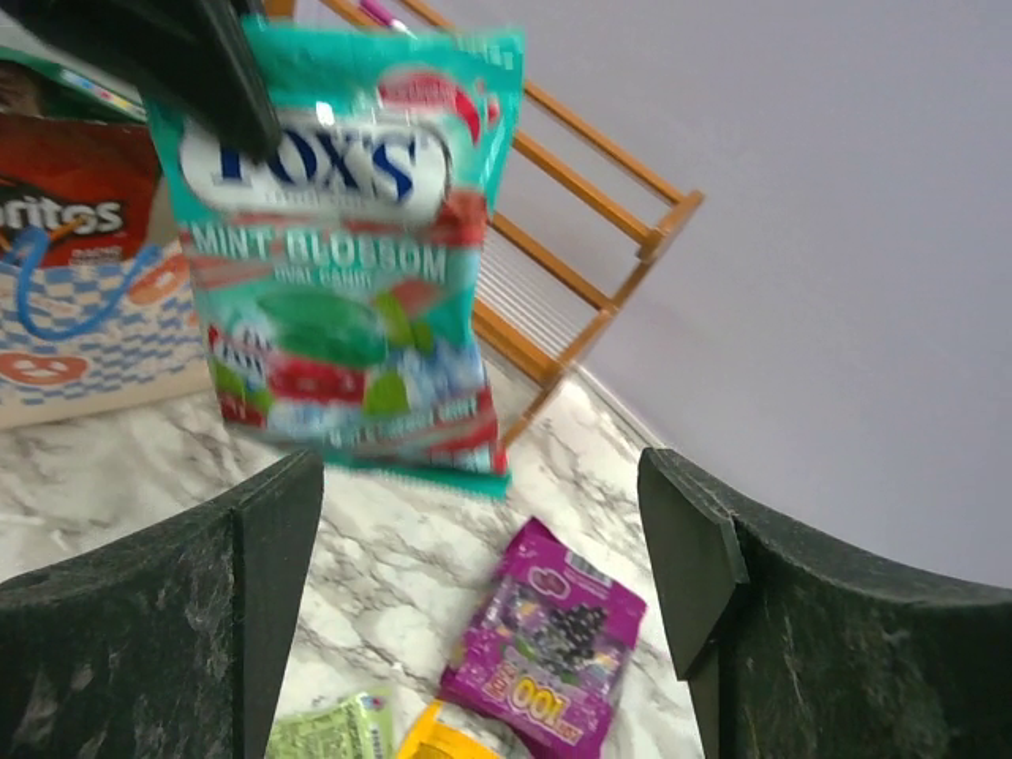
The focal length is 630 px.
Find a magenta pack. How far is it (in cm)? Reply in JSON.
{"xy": [543, 655], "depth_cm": 49.2}
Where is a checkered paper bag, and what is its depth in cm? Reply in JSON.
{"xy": [97, 339], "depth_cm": 37.8}
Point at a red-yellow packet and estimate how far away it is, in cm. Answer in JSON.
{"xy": [437, 734], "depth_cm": 46.8}
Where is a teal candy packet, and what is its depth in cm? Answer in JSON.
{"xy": [336, 252], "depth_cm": 20.8}
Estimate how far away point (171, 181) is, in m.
0.209
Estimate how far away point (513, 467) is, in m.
0.666
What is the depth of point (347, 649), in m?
0.495
